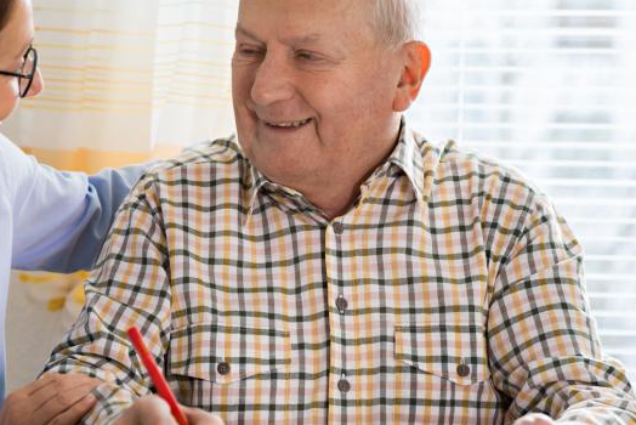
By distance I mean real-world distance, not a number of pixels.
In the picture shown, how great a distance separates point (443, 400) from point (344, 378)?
0.14 m

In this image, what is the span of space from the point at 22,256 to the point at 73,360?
38 centimetres

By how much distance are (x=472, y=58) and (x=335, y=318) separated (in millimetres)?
952

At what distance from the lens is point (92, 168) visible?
8.28ft

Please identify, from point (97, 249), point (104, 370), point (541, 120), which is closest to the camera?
point (104, 370)

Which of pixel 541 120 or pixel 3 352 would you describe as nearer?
pixel 3 352

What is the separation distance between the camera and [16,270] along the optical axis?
245 centimetres

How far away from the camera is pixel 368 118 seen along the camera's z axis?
198 cm

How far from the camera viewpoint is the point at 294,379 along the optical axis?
1889mm

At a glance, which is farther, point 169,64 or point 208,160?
point 169,64

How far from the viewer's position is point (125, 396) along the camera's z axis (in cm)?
170

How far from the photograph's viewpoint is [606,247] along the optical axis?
2663mm

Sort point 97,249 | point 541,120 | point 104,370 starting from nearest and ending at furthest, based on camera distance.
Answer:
point 104,370
point 97,249
point 541,120

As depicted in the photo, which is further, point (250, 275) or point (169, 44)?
point (169, 44)

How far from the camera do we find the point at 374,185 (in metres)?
1.99

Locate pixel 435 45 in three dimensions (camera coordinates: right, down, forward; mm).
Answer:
(226, -322, 2714)

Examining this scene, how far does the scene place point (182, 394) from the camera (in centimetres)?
189

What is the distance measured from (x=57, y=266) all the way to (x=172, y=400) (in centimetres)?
72

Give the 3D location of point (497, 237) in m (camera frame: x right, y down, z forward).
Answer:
(0.25, 0.03, 1.94)

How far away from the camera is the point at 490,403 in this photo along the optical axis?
6.26 feet

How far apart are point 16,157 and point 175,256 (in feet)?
1.14

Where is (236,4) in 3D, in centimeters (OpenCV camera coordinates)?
(-15, -38, 253)

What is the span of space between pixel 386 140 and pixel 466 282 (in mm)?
245
